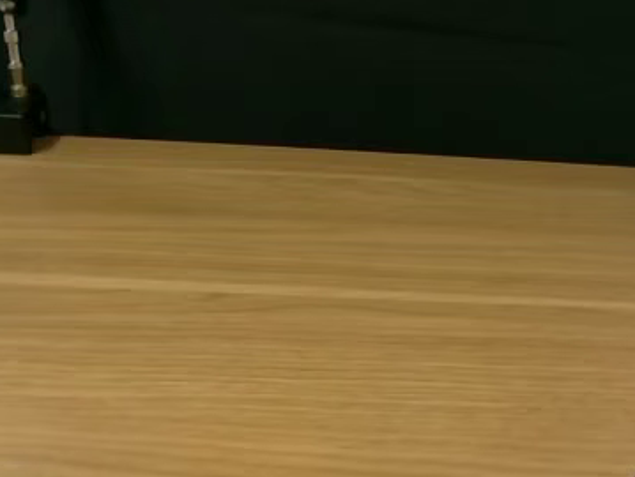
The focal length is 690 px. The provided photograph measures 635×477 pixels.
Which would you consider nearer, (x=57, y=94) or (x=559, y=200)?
(x=559, y=200)

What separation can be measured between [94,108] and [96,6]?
10.1 cm

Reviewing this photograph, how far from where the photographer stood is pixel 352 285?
0.431 metres

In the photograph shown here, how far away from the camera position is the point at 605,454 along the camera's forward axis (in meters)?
0.321

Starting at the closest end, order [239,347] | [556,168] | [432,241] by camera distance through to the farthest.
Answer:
[239,347] < [432,241] < [556,168]

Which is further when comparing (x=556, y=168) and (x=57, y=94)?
(x=57, y=94)

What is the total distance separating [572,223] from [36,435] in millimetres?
407

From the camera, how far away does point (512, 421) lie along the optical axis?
33.7 centimetres

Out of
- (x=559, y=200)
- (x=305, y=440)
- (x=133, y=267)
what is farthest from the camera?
(x=559, y=200)

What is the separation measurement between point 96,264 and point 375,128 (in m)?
0.362

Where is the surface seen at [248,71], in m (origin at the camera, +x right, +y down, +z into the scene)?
(-0.068, -0.164, 0.677)

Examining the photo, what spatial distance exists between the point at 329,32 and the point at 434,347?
384 mm

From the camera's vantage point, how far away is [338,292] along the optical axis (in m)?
0.423

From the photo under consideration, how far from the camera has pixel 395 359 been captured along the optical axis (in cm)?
37.1

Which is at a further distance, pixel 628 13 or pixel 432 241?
pixel 628 13

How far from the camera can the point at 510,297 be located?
1.420ft

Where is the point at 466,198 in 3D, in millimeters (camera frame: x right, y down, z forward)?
(118, -32, 556)

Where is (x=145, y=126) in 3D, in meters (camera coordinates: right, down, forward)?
(-0.176, -0.115, 0.699)

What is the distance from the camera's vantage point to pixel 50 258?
0.431m

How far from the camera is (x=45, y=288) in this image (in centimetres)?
40.2

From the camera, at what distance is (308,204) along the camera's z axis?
525mm

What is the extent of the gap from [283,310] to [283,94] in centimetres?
34.0

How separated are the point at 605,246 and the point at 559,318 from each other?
0.376 feet
